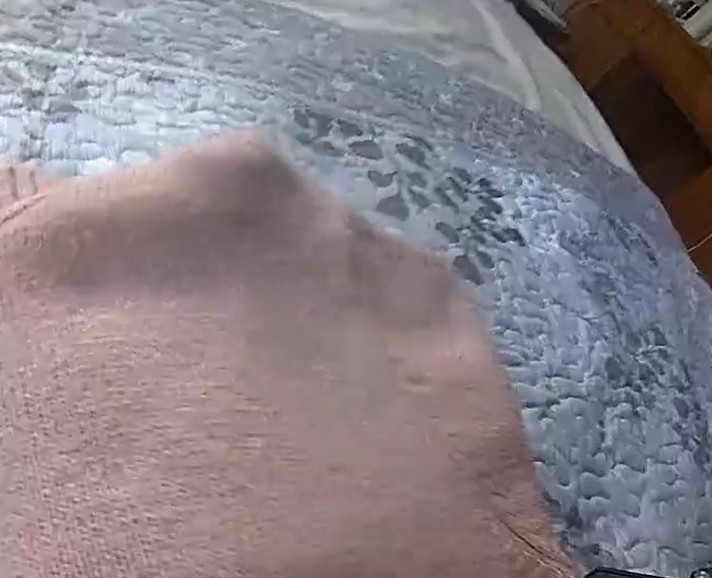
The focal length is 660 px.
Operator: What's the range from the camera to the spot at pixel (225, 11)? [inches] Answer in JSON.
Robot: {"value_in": 21.0}
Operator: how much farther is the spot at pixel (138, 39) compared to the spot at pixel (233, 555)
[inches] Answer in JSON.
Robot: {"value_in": 11.6}
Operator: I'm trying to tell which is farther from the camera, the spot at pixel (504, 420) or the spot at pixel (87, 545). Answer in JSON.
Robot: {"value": "spot at pixel (504, 420)"}
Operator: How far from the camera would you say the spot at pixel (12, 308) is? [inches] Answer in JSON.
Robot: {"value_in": 6.6}
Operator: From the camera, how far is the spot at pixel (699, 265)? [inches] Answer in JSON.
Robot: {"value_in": 67.7}
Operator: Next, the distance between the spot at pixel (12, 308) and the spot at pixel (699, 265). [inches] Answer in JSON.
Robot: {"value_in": 74.7}
